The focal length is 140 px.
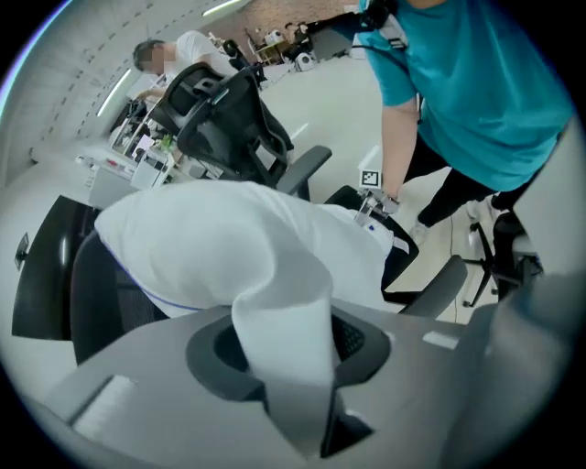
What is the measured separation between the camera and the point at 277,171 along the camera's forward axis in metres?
0.922

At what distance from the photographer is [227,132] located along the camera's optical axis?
54.9 cm

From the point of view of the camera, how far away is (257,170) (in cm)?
84.9

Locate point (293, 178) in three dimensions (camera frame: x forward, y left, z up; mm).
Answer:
(481, -7, 200)

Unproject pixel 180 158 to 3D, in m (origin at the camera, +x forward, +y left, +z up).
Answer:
(1.078, 1.119, 0.753)

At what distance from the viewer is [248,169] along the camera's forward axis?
0.821m

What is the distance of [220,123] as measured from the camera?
48.3cm

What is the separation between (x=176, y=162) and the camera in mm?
1067

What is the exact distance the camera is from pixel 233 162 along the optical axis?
706 mm

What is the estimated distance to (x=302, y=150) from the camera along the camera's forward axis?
1.499 meters

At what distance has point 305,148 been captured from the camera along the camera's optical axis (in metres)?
1.495

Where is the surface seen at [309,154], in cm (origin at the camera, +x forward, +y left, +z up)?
(47.5, -6.9, 29.6)
